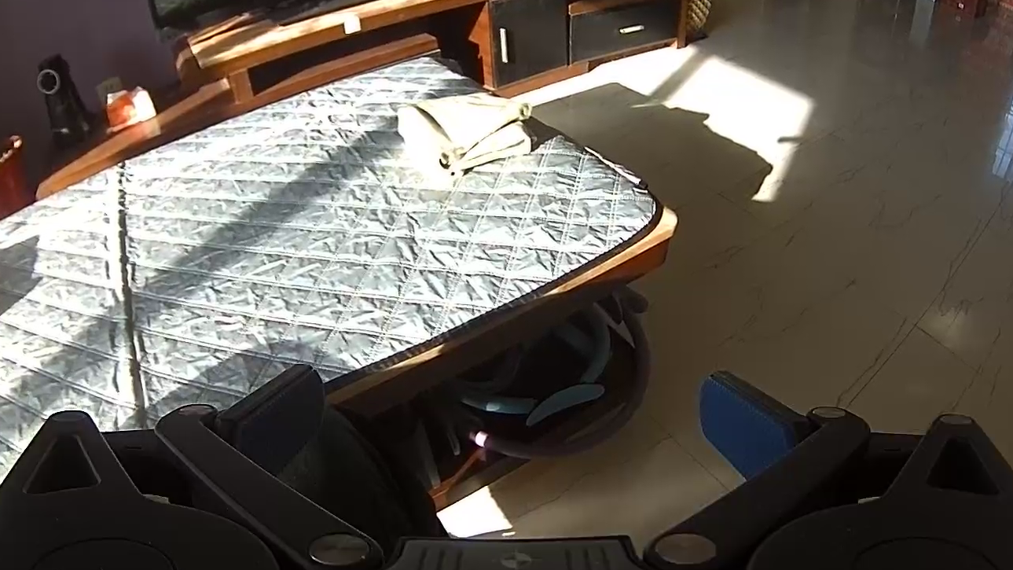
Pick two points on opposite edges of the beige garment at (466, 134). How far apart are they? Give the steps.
True size ≈ 16.6 cm
Endpoints: (406, 146), (522, 124)
Size in the image = √((522 - 406)² + (146 - 124)²) = 118 px
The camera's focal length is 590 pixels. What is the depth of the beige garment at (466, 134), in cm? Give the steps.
Distance from the camera = focal length × true size / size in the image = 590 × 16.6 / 118 = 83.0 cm
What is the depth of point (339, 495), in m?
0.302
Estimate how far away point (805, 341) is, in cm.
104.4
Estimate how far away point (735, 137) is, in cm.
166.1
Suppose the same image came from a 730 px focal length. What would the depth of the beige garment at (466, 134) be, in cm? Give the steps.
Distance from the camera = focal length × true size / size in the image = 730 × 16.6 / 118 = 102.7 cm
